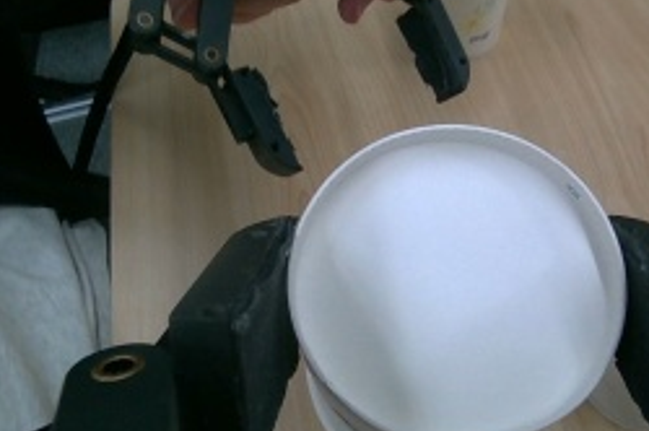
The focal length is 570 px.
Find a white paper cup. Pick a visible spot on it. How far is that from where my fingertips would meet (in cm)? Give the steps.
Where the fingertips would meet: at (448, 261), depth ≈ 11.2 cm
White paper cup: at (455, 289), depth ≈ 9.0 cm
Forward = object depth − fingertip depth = 9.0 − 11.2 = -2.2 cm
Right of the fingertips ≈ -0.1 cm
Down from the fingertips ≈ 0.3 cm
Total distance = √(forward² + right² + down²) = √((-2.2)² + (-0.1)² + 0.3²) = 2.2 cm
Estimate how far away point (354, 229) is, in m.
0.09
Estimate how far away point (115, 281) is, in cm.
34.3
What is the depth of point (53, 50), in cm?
129.5
